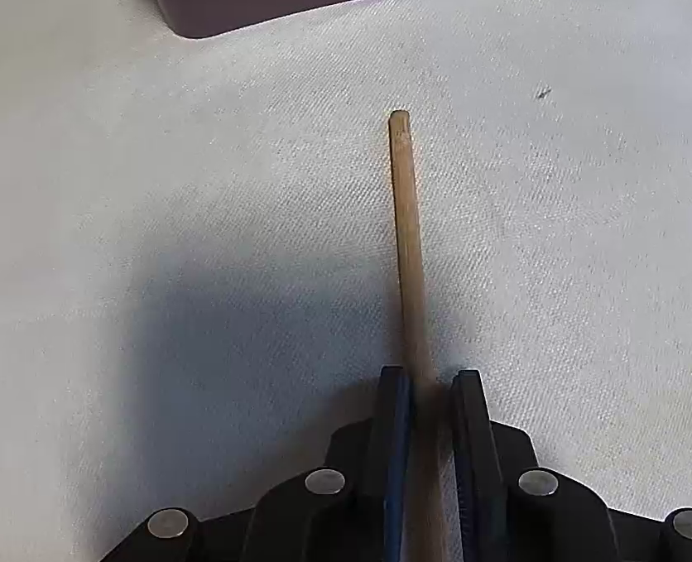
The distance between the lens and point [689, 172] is 5.5 in.
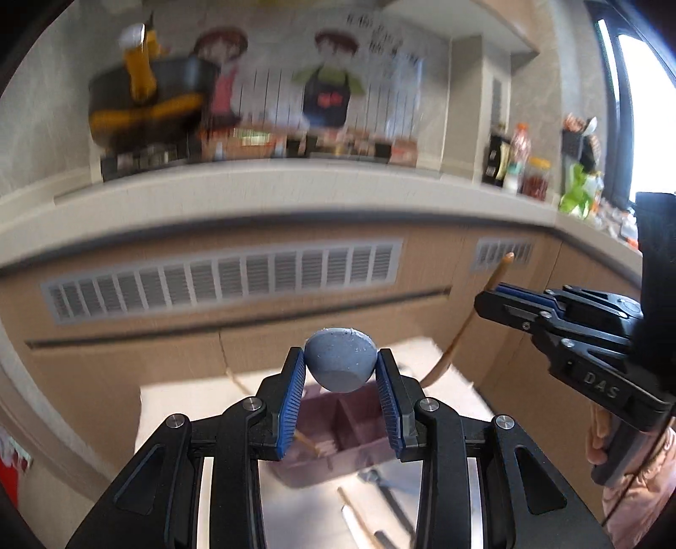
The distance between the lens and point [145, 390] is 12.9 in.
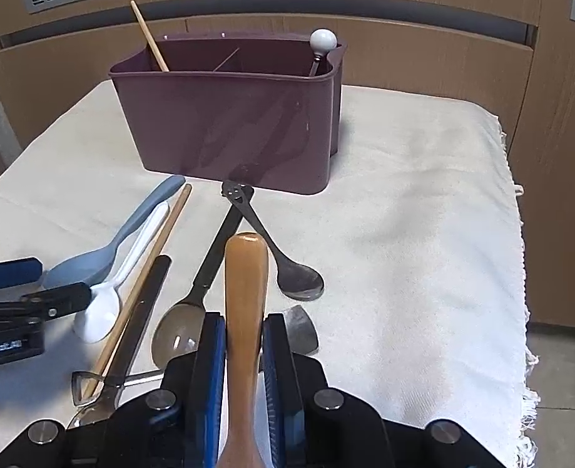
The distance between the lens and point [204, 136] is 11.7 in.
